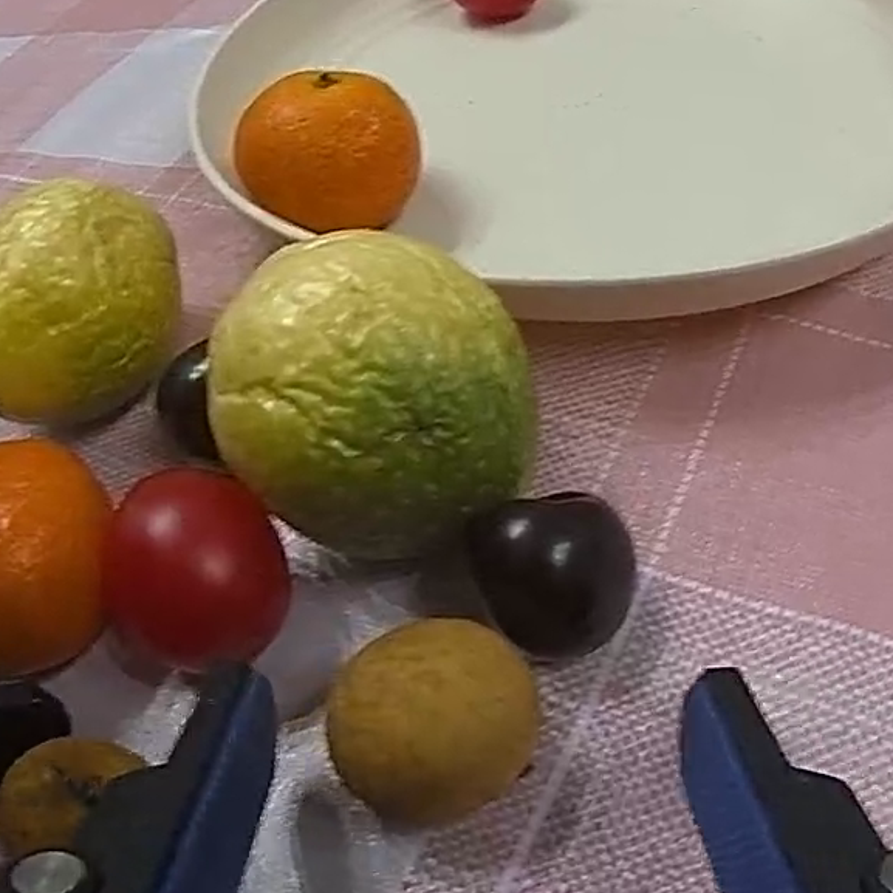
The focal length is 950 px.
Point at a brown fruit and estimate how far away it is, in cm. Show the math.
Pixel: (434, 742)
Edge pixels: (337, 774), (529, 667)
Size in the image = sqrt((529 - 337)**2 + (774 - 667)**2) = 220 px
Physical size ~ 2.8 cm
Distance from the camera = focal length * physical size / size in the image = 950 * 2.8 / 220 = 12.1 cm
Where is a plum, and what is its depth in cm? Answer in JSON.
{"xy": [554, 576], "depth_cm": 12.7}
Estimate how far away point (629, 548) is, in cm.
13.3
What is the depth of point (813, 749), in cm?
12.4
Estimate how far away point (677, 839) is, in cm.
12.1
